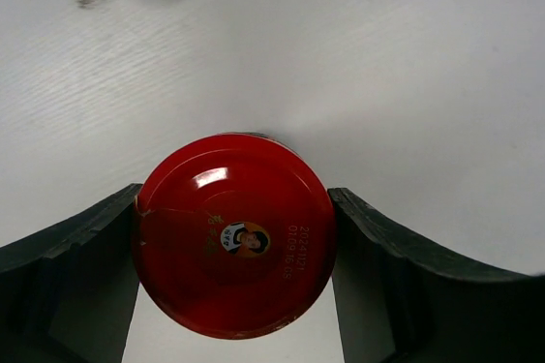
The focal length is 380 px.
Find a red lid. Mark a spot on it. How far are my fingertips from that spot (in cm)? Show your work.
Where the fingertips would meet: at (235, 194), depth ~ 14.9 cm
Red lid: at (235, 231), depth ~ 11.7 cm
Ahead = object depth - fingertip depth = 11.7 - 14.9 = -3.2 cm
Right of the fingertips ~ 0.1 cm
Down from the fingertips ~ 0.8 cm
Straight-line distance = sqrt(ahead**2 + right**2 + down**2) = sqrt((-3.2)**2 + 0.1**2 + 0.8**2) = 3.3 cm
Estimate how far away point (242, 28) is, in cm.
24.6
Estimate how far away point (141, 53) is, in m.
0.247
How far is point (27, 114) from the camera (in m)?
0.251
